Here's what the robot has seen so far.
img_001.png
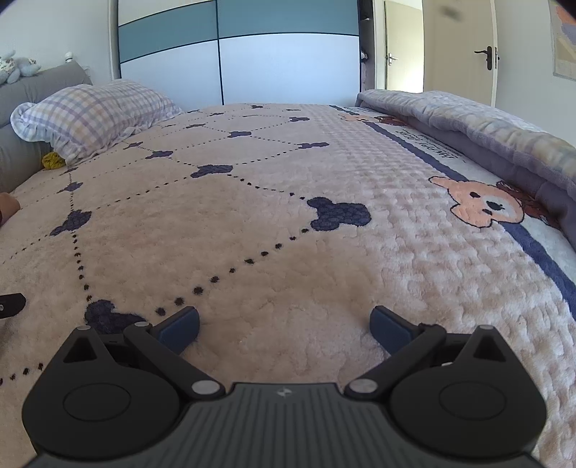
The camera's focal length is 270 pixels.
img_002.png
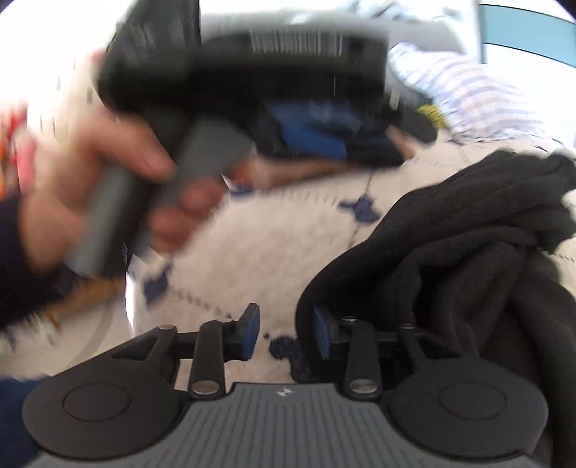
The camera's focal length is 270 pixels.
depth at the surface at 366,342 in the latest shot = 7.8 centimeters.
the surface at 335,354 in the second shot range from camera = 8.7 centimeters.
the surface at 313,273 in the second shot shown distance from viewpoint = 27.3 centimeters.
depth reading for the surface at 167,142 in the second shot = 11.6 centimeters.
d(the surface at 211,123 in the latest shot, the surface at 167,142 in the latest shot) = 2.5 centimeters.
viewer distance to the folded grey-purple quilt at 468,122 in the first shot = 34.9 centimeters.
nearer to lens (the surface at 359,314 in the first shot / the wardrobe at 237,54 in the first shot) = The surface at 359,314 in the first shot.
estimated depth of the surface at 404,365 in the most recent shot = 6.9 centimeters.
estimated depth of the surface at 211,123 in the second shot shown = 12.1 centimeters.
